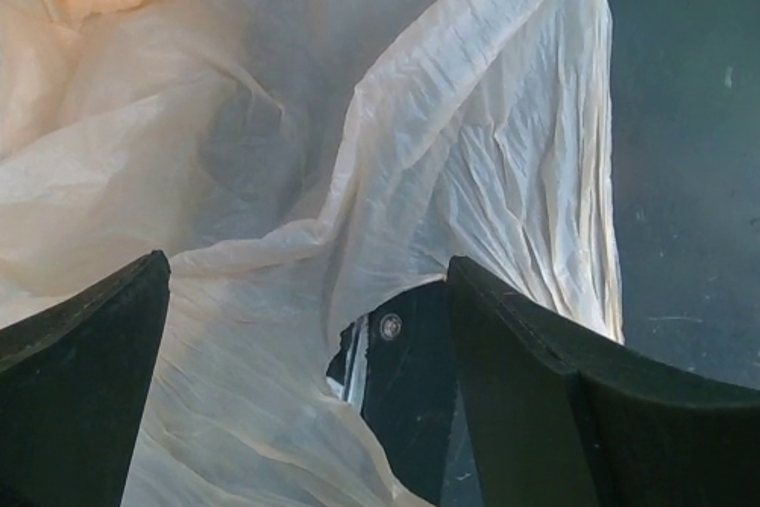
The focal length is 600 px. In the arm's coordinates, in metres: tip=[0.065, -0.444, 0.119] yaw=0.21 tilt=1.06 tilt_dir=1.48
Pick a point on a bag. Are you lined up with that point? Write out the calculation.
Bag: pixel (295, 59)
Spot straight below the gripper: (197, 268)
Gap right in the image: about 0.012 m
Gap up in the image: about 0.068 m
Image right, in the arm's axes = (cos(yaw), sin(yaw)) = (cos(0.21), sin(0.21)) = (0.978, 0.208)
Image up, in the arm's axes = (-sin(yaw), cos(yaw)) = (-0.208, 0.978)
Move = gap right * image right + gap up * image up = 0.012 * (0.978, 0.208) + 0.068 * (-0.208, 0.978) = (-0.002, 0.069) m
New position = tip + move = (0.065, -0.444) + (-0.002, 0.069) = (0.063, -0.375) m
Length of the move = sqrt((-0.002)^2 + 0.069^2) = 0.069 m
Lined up (within 0.02 m)? 0.069 >= 0.02, so no
